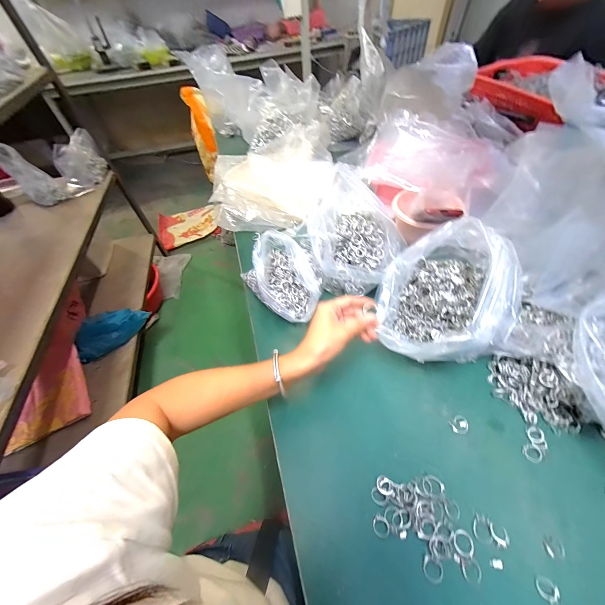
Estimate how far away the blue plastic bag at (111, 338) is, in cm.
106.3
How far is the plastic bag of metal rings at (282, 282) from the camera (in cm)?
50.7
